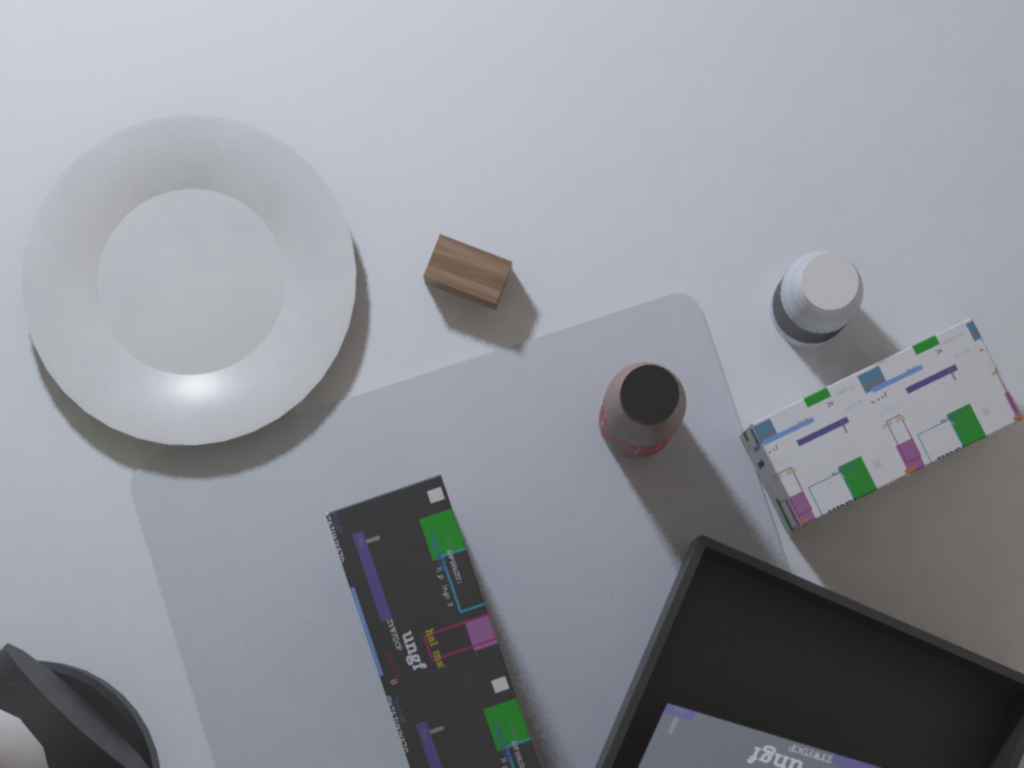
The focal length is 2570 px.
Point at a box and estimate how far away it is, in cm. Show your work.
Pixel: (879, 425)
Edge pixels: (762, 482), (996, 368)
Size in the image = √((996 - 762)² + (482 - 368)²) = 260 px
Physical size ≈ 14.1 cm
Depth = focal length · physical size / size in the image = 2570 · 14.1 / 260 = 139.4 cm
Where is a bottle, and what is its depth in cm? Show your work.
Pixel: (816, 298)
Edge pixels: (787, 270), (843, 326)
Size in the image = √((843 - 787)² + (326 - 270)²) = 79 px
Physical size ≈ 4.2 cm
Depth = focal length · physical size / size in the image = 2570 · 4.2 / 79 = 136.6 cm
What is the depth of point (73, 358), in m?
1.431
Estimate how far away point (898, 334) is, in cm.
144.7
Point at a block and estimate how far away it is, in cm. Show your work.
Pixel: (468, 272)
Edge pixels: (430, 257), (505, 286)
Size in the image = √((505 - 430)² + (286 - 257)²) = 80 px
Physical size ≈ 4.5 cm
Depth = focal length · physical size / size in the image = 2570 · 4.5 / 80 = 144.6 cm
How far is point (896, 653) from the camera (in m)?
1.422
